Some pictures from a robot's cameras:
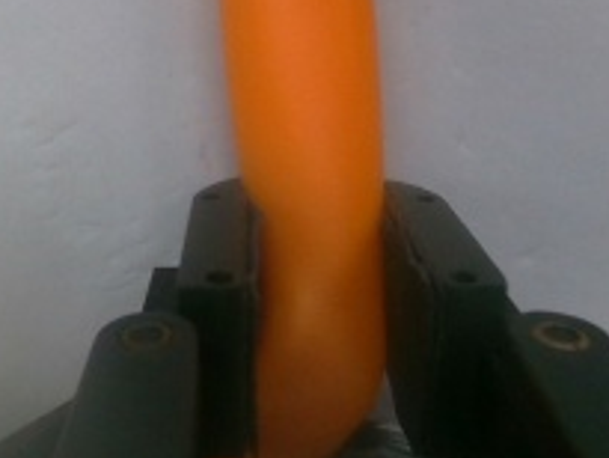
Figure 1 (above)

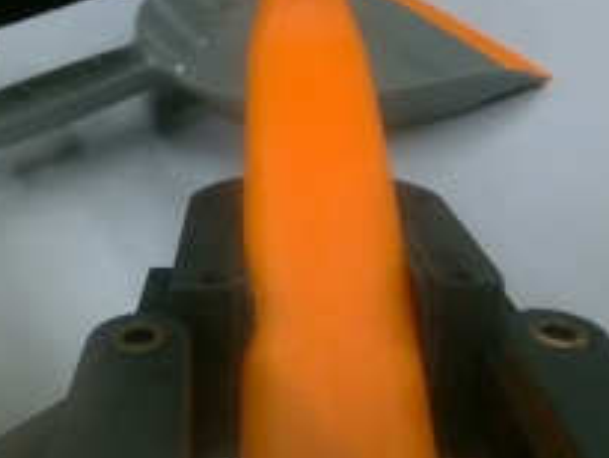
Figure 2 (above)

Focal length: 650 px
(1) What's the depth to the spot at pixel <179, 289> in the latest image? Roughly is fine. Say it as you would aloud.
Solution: seven centimetres
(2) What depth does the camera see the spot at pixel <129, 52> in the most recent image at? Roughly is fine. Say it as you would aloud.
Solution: twenty-eight centimetres
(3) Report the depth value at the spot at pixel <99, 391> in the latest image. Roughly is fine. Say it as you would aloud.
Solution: six centimetres
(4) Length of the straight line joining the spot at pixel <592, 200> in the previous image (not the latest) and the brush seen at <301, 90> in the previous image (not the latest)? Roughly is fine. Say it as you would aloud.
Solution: six centimetres
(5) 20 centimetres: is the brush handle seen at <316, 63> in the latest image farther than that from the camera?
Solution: no
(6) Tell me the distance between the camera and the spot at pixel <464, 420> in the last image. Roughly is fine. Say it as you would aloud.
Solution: eight centimetres
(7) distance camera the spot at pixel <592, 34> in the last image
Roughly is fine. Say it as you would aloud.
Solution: thirty centimetres
